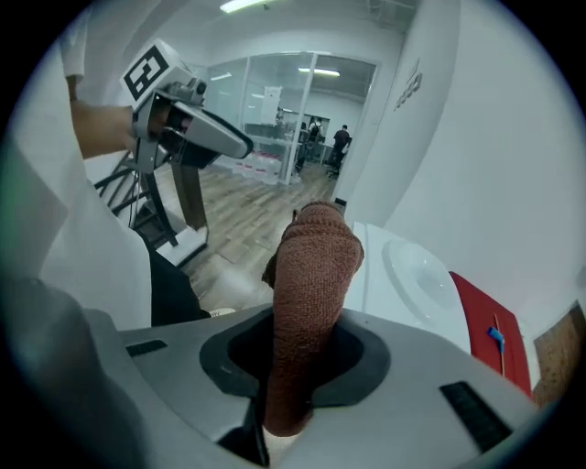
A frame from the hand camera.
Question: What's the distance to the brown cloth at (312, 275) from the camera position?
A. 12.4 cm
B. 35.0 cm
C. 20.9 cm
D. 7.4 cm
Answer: D

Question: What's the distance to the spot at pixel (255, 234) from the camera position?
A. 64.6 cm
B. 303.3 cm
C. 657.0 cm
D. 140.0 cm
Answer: D

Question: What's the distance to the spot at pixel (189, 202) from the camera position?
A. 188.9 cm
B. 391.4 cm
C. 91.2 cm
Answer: C

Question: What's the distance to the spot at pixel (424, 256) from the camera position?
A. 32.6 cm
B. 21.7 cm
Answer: B

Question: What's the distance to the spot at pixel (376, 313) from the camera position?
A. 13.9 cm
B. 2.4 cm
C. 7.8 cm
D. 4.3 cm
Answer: A

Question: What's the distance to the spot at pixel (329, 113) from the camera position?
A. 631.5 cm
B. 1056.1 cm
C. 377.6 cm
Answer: C

